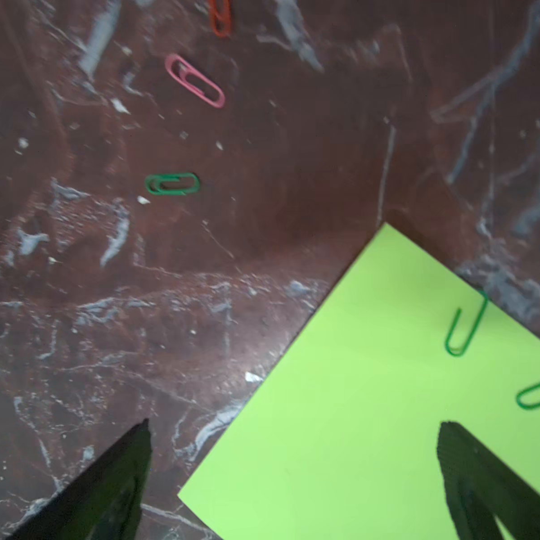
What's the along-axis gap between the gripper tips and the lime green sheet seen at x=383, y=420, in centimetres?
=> about 4 cm
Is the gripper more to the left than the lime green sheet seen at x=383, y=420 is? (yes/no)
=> yes
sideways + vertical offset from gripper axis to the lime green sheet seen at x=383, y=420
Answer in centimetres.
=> right 4 cm / down 4 cm
